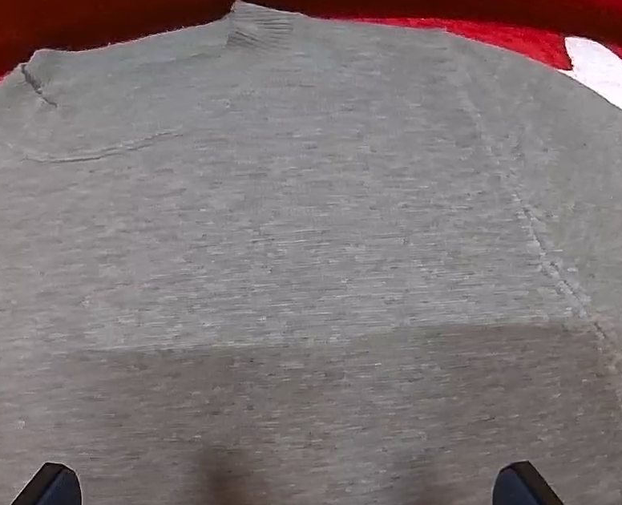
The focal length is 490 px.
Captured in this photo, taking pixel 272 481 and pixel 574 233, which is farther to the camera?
pixel 574 233

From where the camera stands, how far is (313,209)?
200 mm

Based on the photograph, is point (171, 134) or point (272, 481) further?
point (171, 134)

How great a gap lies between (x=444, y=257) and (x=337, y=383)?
0.065 meters

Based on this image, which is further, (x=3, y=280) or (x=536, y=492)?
(x=3, y=280)

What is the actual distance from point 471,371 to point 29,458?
0.179m

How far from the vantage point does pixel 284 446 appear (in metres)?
0.164

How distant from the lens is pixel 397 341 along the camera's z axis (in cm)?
17.7

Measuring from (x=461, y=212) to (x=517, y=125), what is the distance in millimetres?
60

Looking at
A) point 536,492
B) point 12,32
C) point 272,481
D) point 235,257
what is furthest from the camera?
point 12,32

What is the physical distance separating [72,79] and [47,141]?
0.150 feet

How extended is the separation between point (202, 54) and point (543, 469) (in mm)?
249

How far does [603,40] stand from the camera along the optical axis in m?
0.256

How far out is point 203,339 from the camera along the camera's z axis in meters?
0.180

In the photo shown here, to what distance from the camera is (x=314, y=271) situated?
0.189 metres

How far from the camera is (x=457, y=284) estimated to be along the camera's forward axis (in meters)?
0.185

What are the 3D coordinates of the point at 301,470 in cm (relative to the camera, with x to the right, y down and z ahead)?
(-0.3, 7.5, 16.0)

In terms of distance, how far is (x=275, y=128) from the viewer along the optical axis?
218mm

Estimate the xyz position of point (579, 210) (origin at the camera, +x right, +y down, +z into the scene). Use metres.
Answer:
(0.119, -0.023, 0.198)

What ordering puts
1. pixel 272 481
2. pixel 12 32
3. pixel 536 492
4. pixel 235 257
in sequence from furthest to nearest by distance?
pixel 12 32, pixel 235 257, pixel 272 481, pixel 536 492

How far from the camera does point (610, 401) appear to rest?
16.4cm

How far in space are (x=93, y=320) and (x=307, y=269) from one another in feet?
0.292

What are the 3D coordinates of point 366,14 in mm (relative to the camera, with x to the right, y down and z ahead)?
(33, -138, 260)
